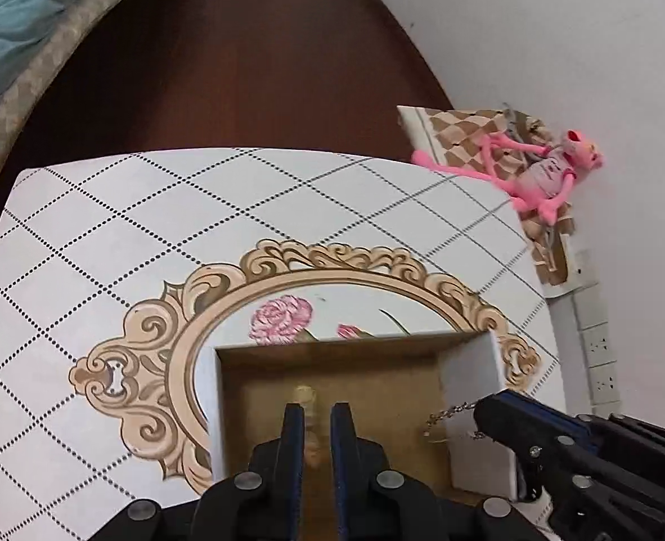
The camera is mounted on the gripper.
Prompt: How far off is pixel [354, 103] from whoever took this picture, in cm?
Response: ~110 centimeters

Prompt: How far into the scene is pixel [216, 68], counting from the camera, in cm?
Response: ~102 centimeters

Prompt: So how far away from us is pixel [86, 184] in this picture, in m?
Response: ~0.25 meters

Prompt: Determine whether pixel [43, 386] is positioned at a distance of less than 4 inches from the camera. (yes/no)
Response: no

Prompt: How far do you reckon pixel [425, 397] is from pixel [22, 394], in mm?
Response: ~320 millimeters

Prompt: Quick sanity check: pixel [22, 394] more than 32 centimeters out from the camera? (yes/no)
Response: no

